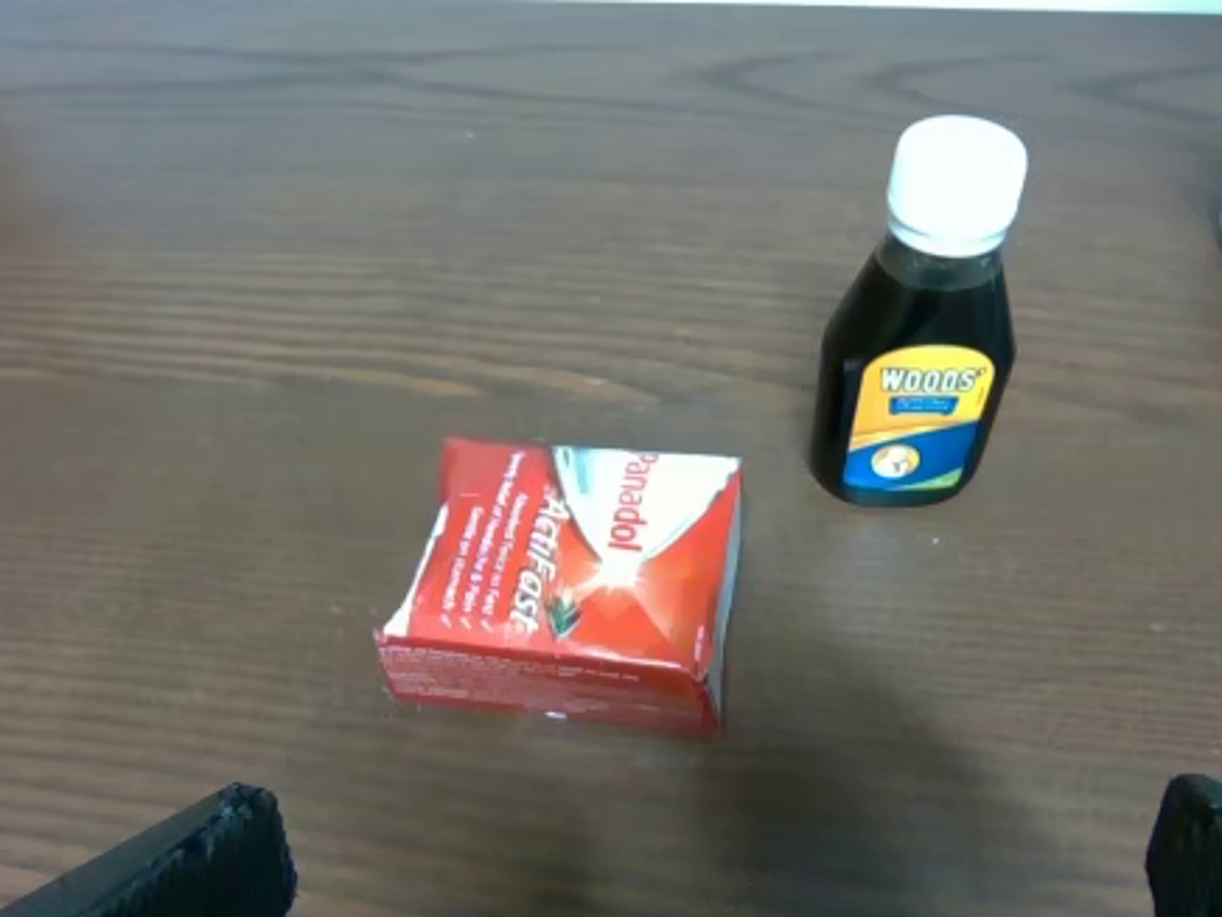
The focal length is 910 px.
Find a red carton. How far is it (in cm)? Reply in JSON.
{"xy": [561, 615], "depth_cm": 21.9}
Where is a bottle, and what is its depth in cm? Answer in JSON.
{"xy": [917, 349], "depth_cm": 23.4}
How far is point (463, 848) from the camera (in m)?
0.216
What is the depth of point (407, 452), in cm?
30.1
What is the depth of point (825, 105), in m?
0.455
